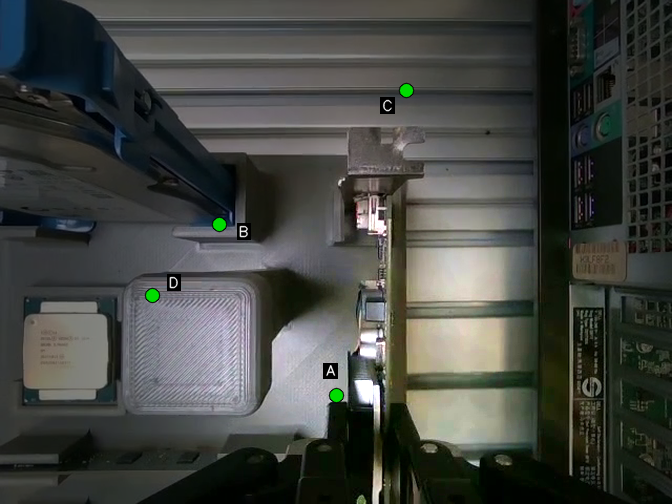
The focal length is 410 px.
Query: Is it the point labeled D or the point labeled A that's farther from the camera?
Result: the point labeled A
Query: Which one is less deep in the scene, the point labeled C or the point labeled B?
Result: the point labeled B
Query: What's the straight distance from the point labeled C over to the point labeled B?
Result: approximately 5.1 inches
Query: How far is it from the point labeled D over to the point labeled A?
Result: approximately 6.2 inches
